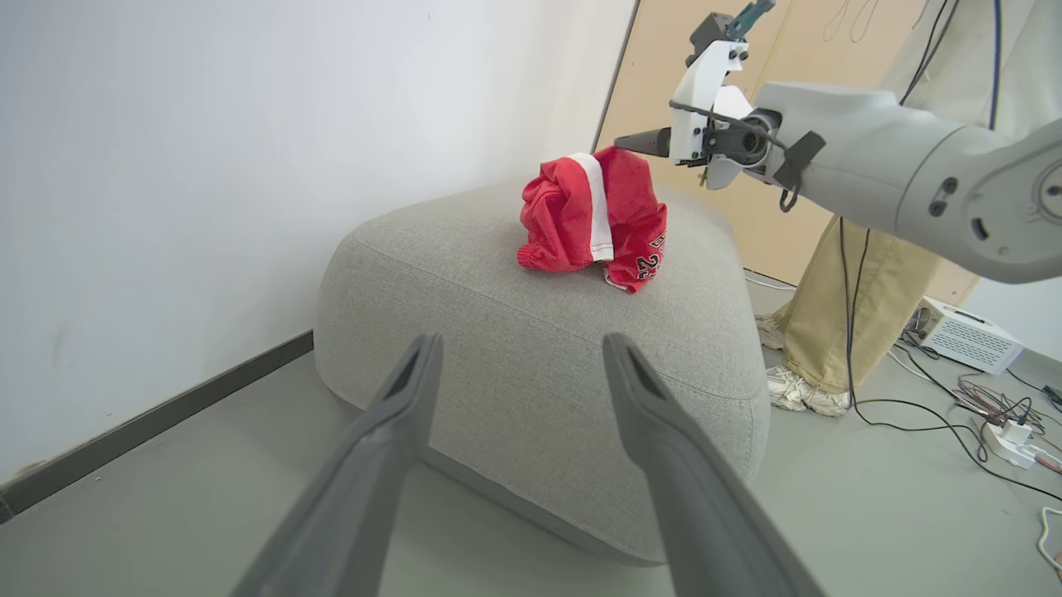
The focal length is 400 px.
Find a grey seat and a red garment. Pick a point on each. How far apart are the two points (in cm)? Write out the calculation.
Grey seat: pixel (426, 274), depth ≈ 46.2 cm
Red garment: pixel (595, 214), depth ≈ 42.3 cm
Offset across the image ≈ 19.8 cm
Depth offset = 46.2 - 42.3 = 3.9 cm
Total distance = √(offset across the image² + depth offset²) = √(19.8² + 3.9²) = 20.2 cm
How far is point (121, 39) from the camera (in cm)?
37.3
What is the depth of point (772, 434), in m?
0.929
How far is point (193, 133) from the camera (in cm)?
46.9
